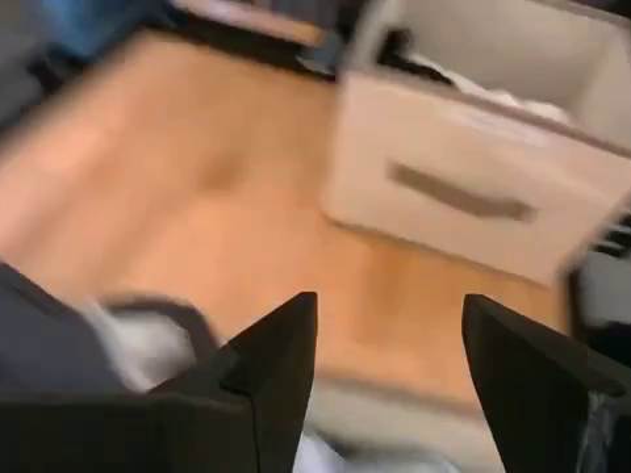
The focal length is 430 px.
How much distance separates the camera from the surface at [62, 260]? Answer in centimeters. About 45.1 centimeters from the camera.
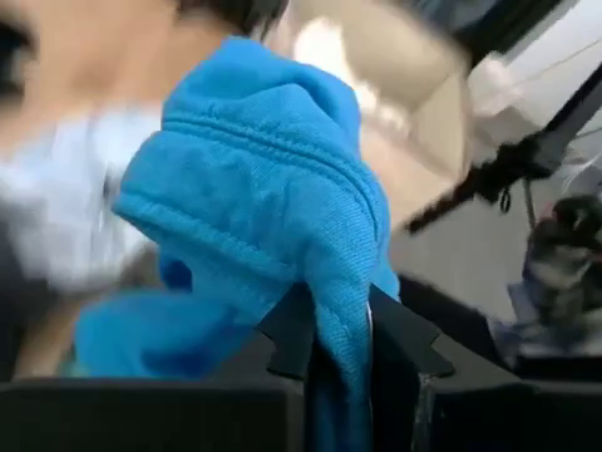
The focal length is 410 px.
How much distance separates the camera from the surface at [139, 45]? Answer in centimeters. About 61.4 centimeters from the camera.
